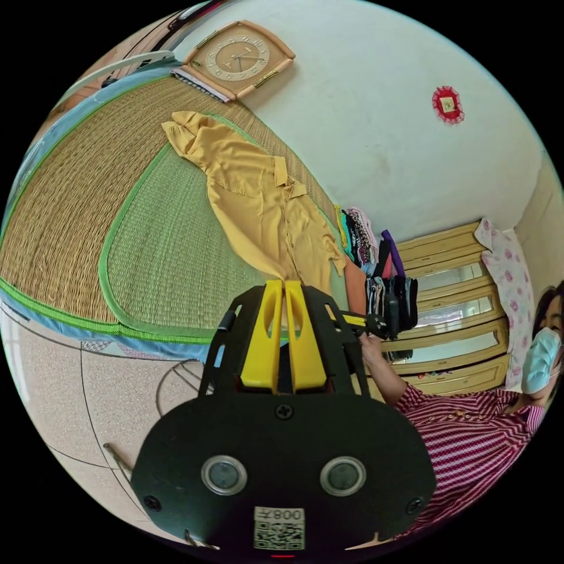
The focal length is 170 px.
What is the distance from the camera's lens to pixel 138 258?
18.3 centimetres

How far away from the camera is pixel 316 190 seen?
84.9 cm

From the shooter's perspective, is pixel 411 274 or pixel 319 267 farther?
pixel 411 274

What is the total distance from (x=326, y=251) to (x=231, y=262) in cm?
54.1

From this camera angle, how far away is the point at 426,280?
4.143 feet

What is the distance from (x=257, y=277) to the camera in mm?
369

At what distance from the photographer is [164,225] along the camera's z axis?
0.730 ft

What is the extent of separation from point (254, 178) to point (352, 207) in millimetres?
846

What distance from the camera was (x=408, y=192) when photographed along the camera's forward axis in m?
0.892

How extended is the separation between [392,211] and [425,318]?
101.4 cm

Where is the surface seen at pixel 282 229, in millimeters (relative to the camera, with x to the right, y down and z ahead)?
(-9, -178, 489)

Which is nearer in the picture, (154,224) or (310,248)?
(154,224)

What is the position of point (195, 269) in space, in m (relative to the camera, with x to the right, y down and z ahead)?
(-0.154, -0.030, 0.257)

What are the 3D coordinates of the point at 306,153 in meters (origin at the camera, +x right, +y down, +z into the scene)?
(0.113, -0.718, 0.710)

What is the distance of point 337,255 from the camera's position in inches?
33.16

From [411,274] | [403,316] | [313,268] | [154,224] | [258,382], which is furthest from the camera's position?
[411,274]

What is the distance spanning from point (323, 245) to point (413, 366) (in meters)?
1.416

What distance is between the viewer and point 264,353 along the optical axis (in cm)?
7.2

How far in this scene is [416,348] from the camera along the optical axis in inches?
47.22

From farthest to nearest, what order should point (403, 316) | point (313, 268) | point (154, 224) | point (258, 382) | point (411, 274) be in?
1. point (411, 274)
2. point (403, 316)
3. point (313, 268)
4. point (154, 224)
5. point (258, 382)

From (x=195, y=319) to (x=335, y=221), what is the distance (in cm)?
102.7

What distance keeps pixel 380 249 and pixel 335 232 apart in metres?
0.562

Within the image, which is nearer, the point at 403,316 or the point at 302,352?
the point at 302,352
